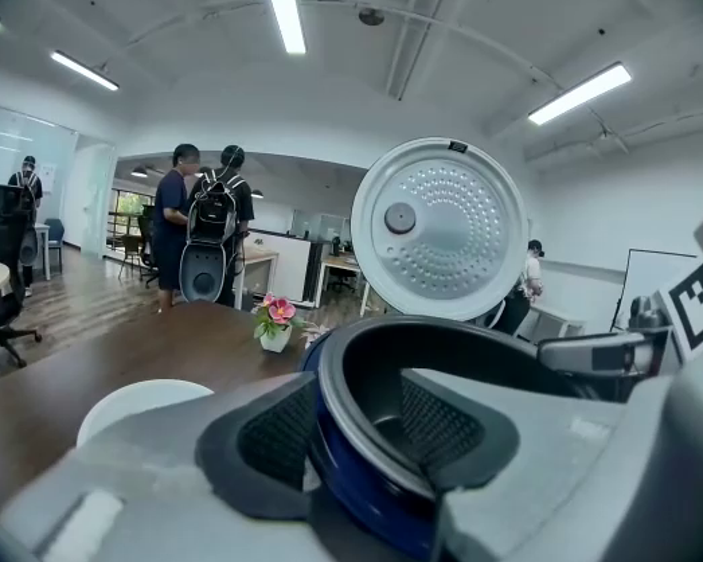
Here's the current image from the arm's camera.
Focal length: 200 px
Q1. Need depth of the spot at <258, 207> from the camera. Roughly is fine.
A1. Approximately 6.1 m.

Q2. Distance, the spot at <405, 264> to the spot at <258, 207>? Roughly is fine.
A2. Approximately 7.0 m.

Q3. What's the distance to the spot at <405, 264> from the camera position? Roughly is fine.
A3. Approximately 0.3 m.

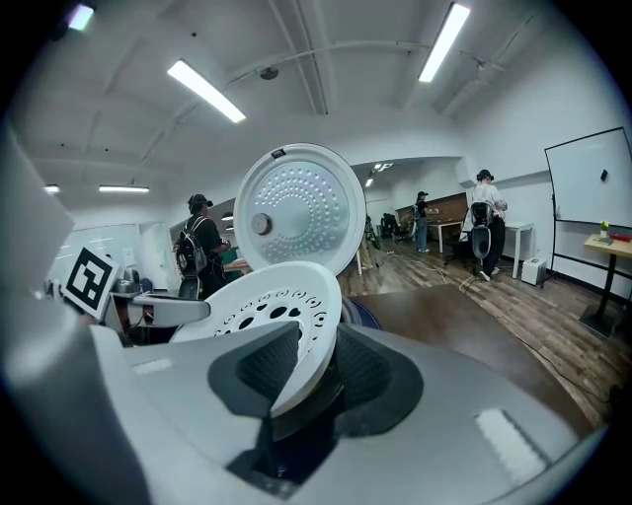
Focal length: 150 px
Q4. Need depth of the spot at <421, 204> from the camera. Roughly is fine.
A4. Approximately 3.4 m.

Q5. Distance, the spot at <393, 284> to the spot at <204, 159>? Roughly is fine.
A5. Approximately 4.9 m.

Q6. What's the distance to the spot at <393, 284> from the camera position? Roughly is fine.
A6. Approximately 2.2 m.

